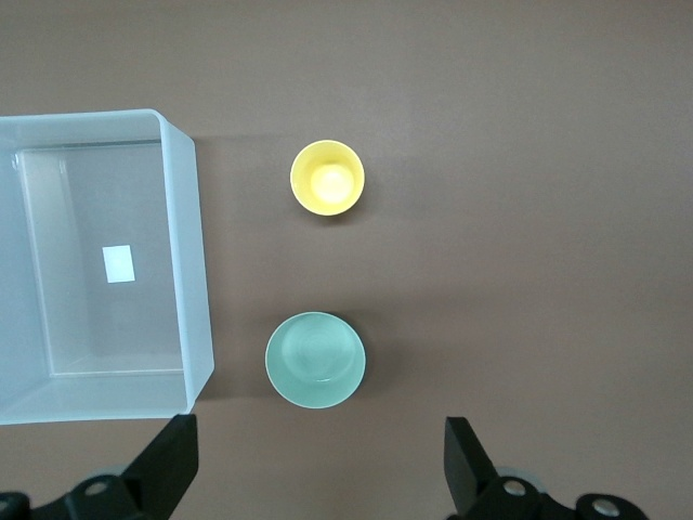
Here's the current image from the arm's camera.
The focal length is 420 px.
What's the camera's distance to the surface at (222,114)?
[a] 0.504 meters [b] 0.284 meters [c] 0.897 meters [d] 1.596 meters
a
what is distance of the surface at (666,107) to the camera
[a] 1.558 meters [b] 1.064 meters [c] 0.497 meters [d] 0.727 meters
c
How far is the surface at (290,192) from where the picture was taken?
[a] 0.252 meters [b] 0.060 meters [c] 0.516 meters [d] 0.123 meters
c
